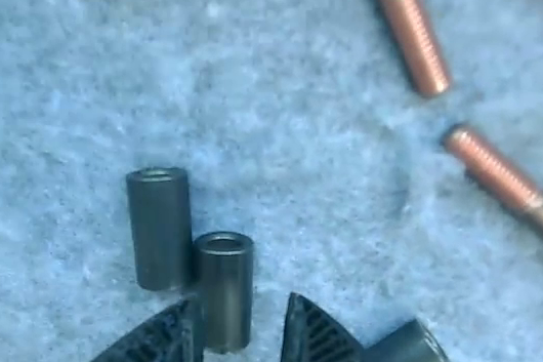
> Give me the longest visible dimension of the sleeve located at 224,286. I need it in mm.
38 millimeters
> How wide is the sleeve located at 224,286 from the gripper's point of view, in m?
0.016 meters
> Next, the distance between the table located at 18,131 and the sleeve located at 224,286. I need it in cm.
7.9 centimeters
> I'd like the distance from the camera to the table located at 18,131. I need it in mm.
143 millimeters
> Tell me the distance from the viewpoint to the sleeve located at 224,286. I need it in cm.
13.6 centimeters
